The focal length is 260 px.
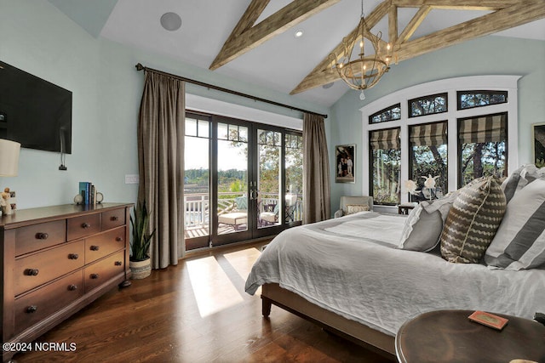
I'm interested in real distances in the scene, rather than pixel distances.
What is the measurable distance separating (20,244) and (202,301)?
4.68 ft

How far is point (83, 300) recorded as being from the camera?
212 centimetres

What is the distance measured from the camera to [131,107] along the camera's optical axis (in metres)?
3.32

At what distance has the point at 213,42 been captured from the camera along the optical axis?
11.9ft

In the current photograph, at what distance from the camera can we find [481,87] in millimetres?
4109

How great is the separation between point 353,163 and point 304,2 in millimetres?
3538

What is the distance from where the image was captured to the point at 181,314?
2.21 meters

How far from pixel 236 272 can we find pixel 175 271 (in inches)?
29.5

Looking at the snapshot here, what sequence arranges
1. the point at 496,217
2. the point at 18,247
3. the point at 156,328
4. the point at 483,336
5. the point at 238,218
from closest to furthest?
the point at 483,336 < the point at 496,217 < the point at 18,247 < the point at 156,328 < the point at 238,218

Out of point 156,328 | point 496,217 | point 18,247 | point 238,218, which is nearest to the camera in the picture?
point 496,217

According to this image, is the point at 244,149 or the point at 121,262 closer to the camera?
the point at 121,262

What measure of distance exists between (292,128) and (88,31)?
137 inches

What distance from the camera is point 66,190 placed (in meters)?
2.64

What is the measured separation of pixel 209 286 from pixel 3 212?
1772 mm

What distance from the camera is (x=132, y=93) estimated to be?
3.31 metres

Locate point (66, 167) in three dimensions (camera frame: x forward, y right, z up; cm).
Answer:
(262, -204, 14)

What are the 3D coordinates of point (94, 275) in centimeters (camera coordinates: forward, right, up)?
(227, -152, -81)

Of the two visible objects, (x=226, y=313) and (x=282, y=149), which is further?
(x=282, y=149)

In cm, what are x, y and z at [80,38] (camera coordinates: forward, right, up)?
(280, -204, 152)

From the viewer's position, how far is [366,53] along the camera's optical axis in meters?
5.01

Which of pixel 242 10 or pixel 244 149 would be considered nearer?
pixel 242 10

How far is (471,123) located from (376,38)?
9.54 feet

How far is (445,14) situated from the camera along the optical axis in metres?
3.96
